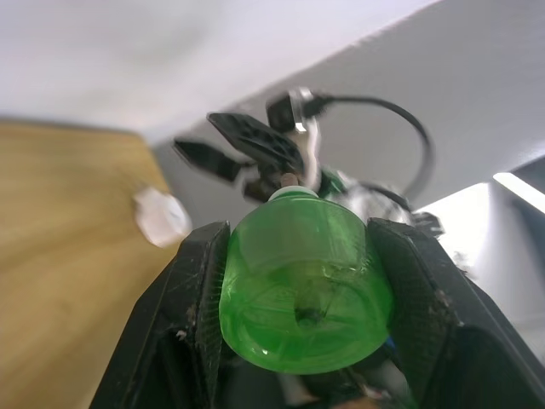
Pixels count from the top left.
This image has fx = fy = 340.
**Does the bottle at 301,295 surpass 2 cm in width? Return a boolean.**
true

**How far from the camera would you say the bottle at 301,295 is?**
I'd say 0.080 m.

